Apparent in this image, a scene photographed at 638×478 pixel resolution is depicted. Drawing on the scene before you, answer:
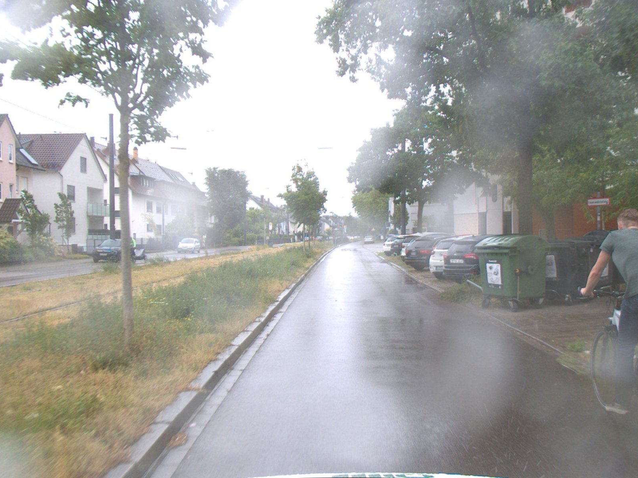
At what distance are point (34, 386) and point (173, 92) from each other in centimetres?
360

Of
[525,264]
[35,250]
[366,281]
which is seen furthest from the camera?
[35,250]

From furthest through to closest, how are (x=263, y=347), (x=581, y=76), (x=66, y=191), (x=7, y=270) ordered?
(x=66, y=191) > (x=7, y=270) > (x=581, y=76) > (x=263, y=347)

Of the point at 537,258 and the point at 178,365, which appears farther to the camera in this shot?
the point at 537,258

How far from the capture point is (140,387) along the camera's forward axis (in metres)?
6.23

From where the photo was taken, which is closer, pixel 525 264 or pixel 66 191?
pixel 525 264

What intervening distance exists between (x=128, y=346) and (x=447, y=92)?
15.8 meters

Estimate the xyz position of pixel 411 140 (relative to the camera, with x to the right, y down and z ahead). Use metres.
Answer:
(5.59, -5.66, 38.58)

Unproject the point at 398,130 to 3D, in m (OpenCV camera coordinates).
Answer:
(4.95, -6.41, 39.51)

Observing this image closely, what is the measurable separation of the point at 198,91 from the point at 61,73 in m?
2.03

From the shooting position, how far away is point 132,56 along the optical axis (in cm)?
758

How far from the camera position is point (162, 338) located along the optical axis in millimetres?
8225

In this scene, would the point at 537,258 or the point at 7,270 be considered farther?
the point at 7,270

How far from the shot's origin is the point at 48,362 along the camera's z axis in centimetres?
778

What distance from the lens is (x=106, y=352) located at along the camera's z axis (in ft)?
24.0

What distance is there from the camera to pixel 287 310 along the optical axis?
13.6m

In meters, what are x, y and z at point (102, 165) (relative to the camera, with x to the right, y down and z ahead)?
(-24.76, -8.11, 75.06)

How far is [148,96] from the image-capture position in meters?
7.50

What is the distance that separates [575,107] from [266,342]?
798 cm

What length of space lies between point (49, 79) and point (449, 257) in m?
14.8

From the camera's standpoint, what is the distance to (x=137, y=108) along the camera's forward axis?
24.6 feet

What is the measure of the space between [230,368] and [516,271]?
7.17 metres

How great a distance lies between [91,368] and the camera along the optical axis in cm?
727
